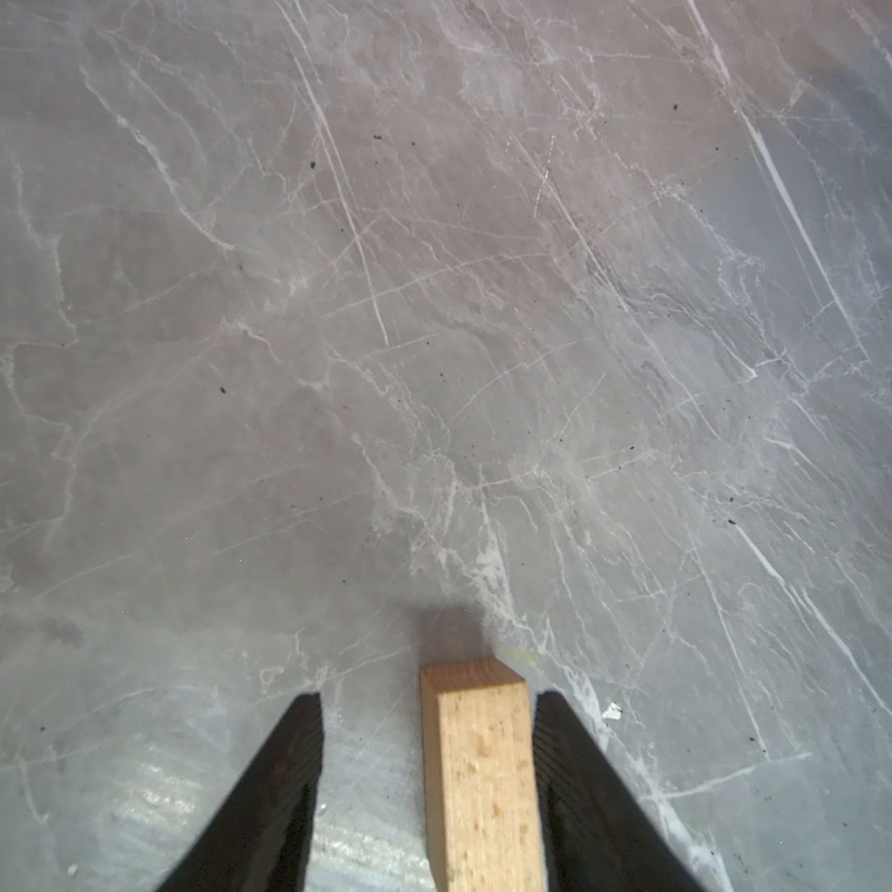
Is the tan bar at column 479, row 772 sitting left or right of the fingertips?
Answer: From what I can see, right.
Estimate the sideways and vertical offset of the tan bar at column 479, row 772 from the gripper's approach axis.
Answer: Move 1.6 cm right and 6.4 cm down.
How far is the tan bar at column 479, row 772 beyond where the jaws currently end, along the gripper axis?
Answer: The tan bar at column 479, row 772 is 3.1 cm ahead.
